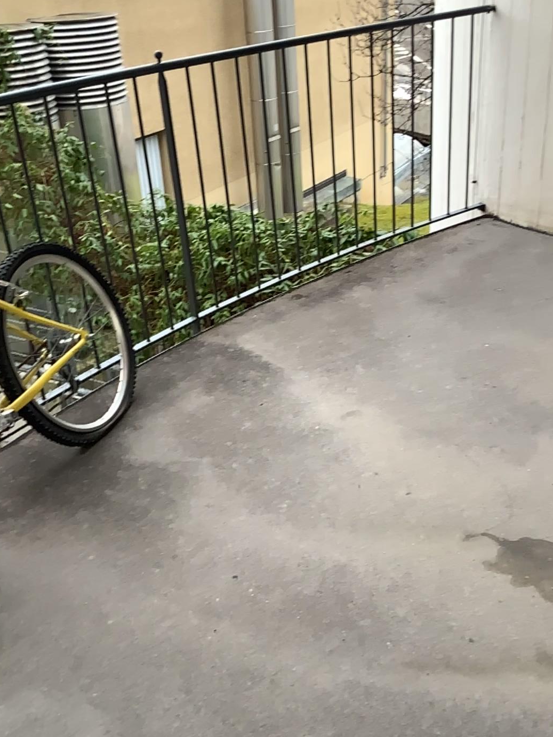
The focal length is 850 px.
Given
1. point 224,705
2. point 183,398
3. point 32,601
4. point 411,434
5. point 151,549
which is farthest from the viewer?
point 183,398

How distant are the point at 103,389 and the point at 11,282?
0.47 metres

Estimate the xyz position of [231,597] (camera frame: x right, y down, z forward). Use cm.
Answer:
(-10, 53, 200)

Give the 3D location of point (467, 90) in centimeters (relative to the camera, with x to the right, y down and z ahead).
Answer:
(97, -141, 424)

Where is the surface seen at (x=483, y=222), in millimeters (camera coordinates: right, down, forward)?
(1079, -761, 4384)

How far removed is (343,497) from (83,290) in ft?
3.71

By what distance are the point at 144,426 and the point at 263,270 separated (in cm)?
116

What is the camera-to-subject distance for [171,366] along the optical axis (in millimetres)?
3056

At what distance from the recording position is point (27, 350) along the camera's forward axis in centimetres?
249

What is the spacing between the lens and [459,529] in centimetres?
218

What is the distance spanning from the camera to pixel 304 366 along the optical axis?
304 cm

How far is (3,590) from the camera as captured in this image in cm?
206

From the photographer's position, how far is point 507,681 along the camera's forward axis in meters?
1.74

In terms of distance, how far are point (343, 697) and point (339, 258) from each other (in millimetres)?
2488

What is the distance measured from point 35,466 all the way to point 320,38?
6.99ft

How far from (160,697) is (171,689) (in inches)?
1.2

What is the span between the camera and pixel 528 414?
8.75 feet

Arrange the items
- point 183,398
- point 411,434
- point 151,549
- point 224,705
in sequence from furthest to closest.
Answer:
point 183,398, point 411,434, point 151,549, point 224,705

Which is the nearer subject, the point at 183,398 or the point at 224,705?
the point at 224,705

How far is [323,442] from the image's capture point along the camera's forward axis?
102 inches

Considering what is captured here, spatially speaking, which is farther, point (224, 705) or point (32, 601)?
point (32, 601)

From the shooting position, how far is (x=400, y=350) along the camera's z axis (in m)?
3.12
